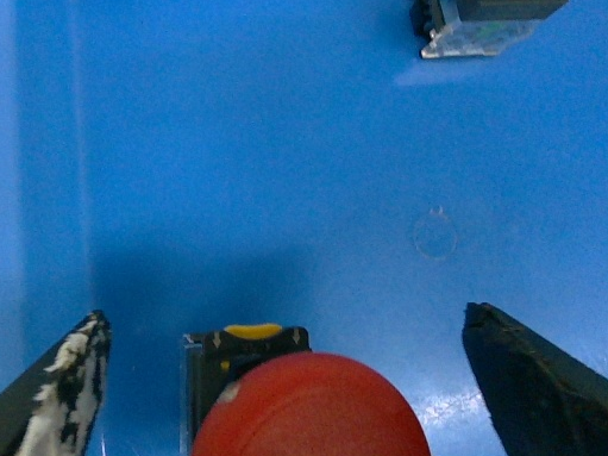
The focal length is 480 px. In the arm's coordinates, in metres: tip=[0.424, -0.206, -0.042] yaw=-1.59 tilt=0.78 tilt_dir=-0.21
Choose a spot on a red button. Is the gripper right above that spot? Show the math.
Red button: at (311, 425)
Going straight down, the gripper lands at: (274, 325)
Error right in the picture ≈ -0.004 m
Error up in the picture ≈ -0.015 m
Picture right, in the arm's axes = (cos(yaw), sin(yaw)) = (cos(-1.59), sin(-1.59)) = (-0.019, -1.000)
Picture up, in the arm's axes = (-sin(yaw), cos(yaw)) = (1.000, -0.019)
Move = error right × picture right + error up × picture up = -0.004 × (-0.019, -1.000) + (-0.015) × (1.000, -0.019) = (-0.015, 0.004) m
Target = tip + move = (0.424, -0.206) + (-0.015, 0.004) = (0.409, -0.202) m
Distance to move = √((-0.015)² + 0.004²) = 0.016 m
Lined up (within 0.02 m)? 0.016 < 0.02, so yes
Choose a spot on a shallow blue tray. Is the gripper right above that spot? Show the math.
Shallow blue tray: at (214, 135)
Going straight down, the gripper lands at: (274, 325)
Error right in the picture ≈ -0.010 m
Error up in the picture ≈ 0.059 m
Picture right, in the arm's axes = (cos(yaw), sin(yaw)) = (cos(-1.59), sin(-1.59)) = (-0.019, -1.000)
Picture up, in the arm's axes = (-sin(yaw), cos(yaw)) = (1.000, -0.019)
Move = error right × picture right + error up × picture up = -0.010 × (-0.019, -1.000) + 0.059 × (1.000, -0.019) = (0.059, 0.009) m
Target = tip + move = (0.424, -0.206) + (0.059, 0.009) = (0.483, -0.197) m
Distance to move = √(0.059² + 0.009²) = 0.060 m
Lined up (within 0.02 m)? 0.060 ≥ 0.02, so no
